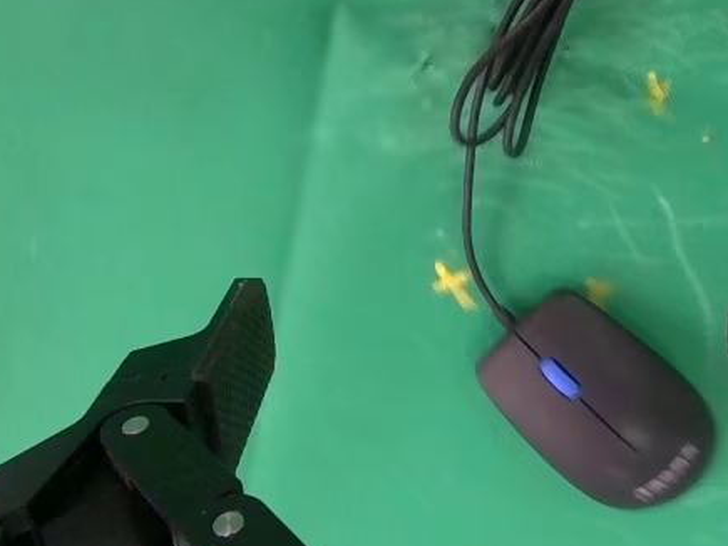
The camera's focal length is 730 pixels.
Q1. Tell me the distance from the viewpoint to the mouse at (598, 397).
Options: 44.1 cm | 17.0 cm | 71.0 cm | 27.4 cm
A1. 27.4 cm

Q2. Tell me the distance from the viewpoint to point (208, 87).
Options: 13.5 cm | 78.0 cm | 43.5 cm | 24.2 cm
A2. 24.2 cm

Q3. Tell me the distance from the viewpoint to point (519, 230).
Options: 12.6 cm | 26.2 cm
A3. 26.2 cm

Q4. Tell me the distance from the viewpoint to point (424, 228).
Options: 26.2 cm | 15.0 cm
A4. 26.2 cm

